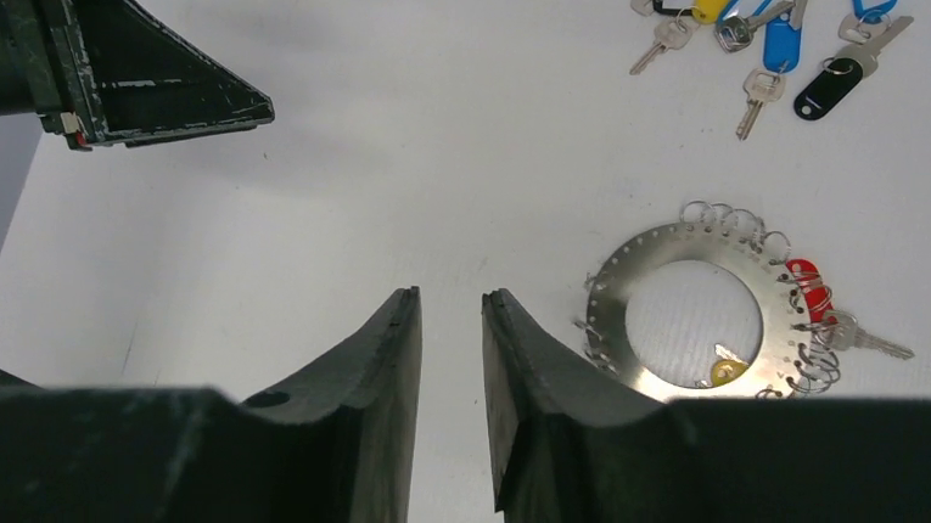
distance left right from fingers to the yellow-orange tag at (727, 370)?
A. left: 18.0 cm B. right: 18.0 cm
B.
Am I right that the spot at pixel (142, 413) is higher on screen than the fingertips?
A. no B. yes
A.
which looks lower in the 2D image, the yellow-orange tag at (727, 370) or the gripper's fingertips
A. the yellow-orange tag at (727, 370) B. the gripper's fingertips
A.
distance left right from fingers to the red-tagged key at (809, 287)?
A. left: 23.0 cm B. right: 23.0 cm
B.
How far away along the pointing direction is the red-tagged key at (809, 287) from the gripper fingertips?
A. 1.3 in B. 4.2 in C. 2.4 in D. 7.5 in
B.
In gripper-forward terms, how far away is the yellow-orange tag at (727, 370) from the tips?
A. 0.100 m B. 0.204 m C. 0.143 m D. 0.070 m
D.
